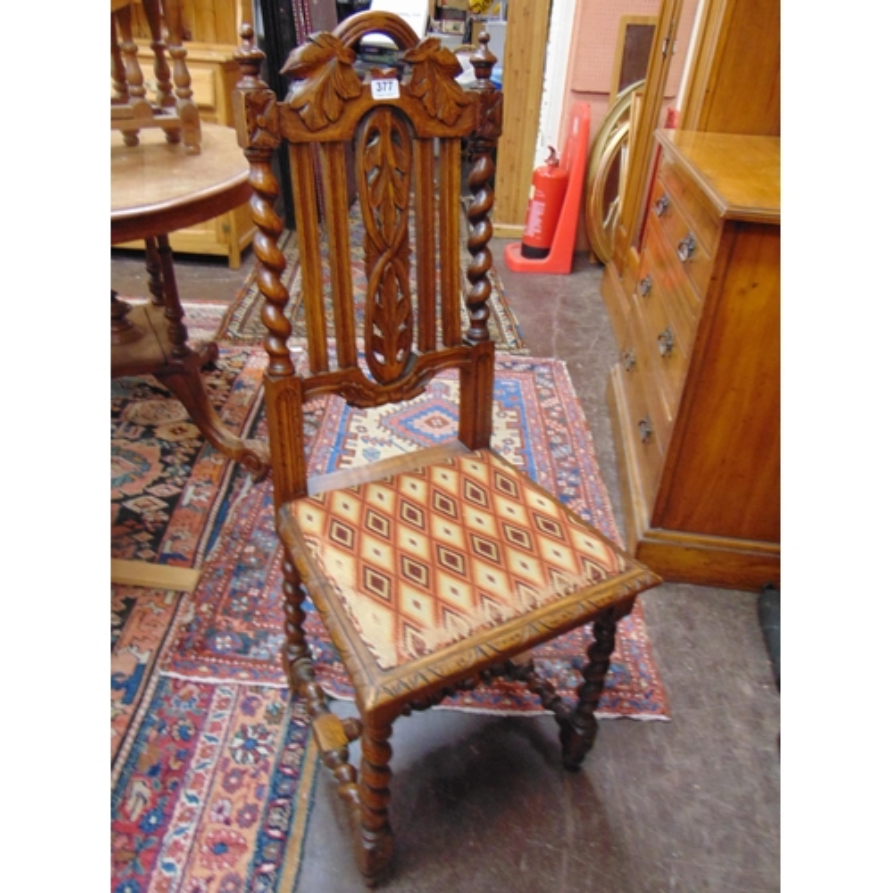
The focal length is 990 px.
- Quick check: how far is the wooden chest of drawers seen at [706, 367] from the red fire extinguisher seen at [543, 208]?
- The distance is about 6.2 feet.
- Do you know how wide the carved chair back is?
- 1.2 feet
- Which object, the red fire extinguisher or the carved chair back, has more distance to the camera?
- The red fire extinguisher is further away.
